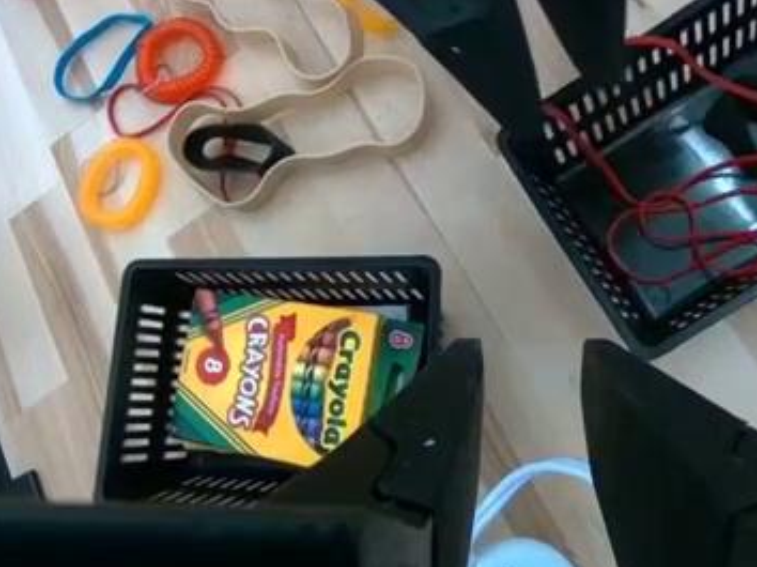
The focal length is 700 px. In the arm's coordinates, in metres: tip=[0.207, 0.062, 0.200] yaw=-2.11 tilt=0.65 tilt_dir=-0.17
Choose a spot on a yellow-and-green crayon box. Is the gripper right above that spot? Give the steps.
Yellow-and-green crayon box: pixel (291, 364)
Spot straight below the gripper: (618, 398)
Gap right in the picture: about -0.142 m
Gap up in the picture: about 0.015 m
Picture right, in the arm's axes = (cos(yaw), sin(yaw)) = (cos(-2.11), sin(-2.11)) = (-0.513, -0.858)
Picture up, in the arm's axes = (-sin(yaw), cos(yaw)) = (0.858, -0.513)
Move = gap right * picture right + gap up * picture up = -0.142 * (-0.513, -0.858) + 0.015 * (0.858, -0.513) = (0.086, 0.114) m
Goal = tip + move = (0.207, 0.062) + (0.086, 0.114) = (0.293, 0.176) m
Length of the move = sqrt(0.086^2 + 0.114^2) = 0.143 m
Lined up (within 0.02 m)? 0.143 >= 0.02, so no
